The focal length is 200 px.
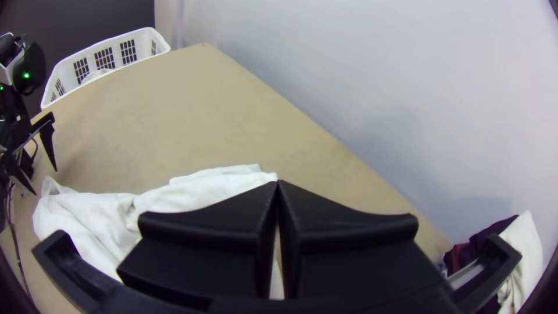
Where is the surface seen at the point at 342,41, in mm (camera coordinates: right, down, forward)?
(129, -190, 369)

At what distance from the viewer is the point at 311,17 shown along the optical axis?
1.283 feet

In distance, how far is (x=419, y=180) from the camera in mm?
347

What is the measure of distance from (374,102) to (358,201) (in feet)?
0.65

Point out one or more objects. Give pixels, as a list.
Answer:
- shirt (198, 189)

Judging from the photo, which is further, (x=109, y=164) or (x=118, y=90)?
(x=118, y=90)

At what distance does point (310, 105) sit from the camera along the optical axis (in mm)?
498

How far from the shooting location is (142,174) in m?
0.27

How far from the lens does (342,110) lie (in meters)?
0.44

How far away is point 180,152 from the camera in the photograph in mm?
314

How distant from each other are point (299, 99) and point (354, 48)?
20.6 cm

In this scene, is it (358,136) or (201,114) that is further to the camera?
(358,136)

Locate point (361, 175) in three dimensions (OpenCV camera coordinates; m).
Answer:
(0.158, 0.082, 0.356)

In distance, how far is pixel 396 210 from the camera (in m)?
0.31

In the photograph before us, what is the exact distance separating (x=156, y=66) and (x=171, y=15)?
2.247 feet

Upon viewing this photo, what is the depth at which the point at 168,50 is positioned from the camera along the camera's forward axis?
0.58m

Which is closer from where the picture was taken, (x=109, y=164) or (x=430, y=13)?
(x=430, y=13)

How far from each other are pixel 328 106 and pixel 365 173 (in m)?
0.18
